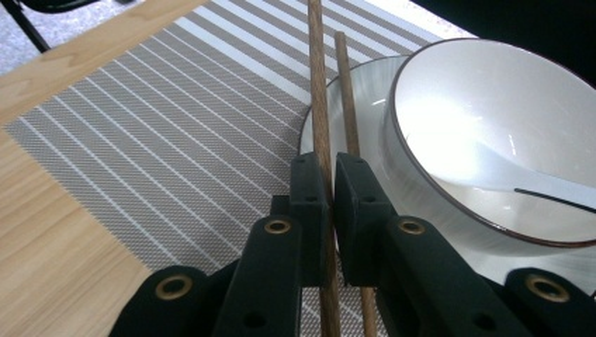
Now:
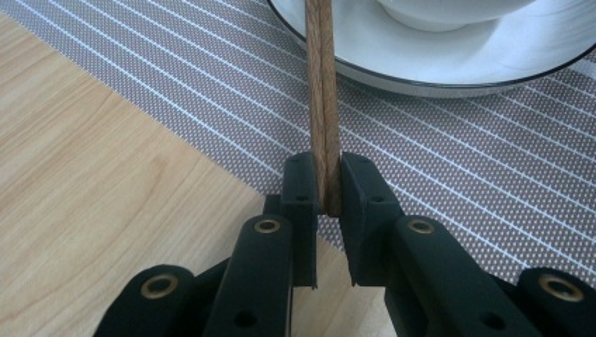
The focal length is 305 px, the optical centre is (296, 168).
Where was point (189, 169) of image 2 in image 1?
out of view
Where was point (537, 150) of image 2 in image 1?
out of view
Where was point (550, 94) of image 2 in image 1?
hidden
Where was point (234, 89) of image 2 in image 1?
hidden
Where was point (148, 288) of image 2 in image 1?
on the gripper
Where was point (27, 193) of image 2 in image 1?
out of view
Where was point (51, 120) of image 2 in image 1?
[77, 299]
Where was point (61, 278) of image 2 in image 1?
out of view
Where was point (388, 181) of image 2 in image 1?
out of view
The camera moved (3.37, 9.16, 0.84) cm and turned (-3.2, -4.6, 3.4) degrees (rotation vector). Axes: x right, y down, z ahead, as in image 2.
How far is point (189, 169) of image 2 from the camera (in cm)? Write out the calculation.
In image 1: out of view, so can't triangulate
Estimated depth ~ 14.4 cm
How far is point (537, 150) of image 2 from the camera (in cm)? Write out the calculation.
In image 1: out of view, so can't triangulate
Estimated depth ~ 14.0 cm
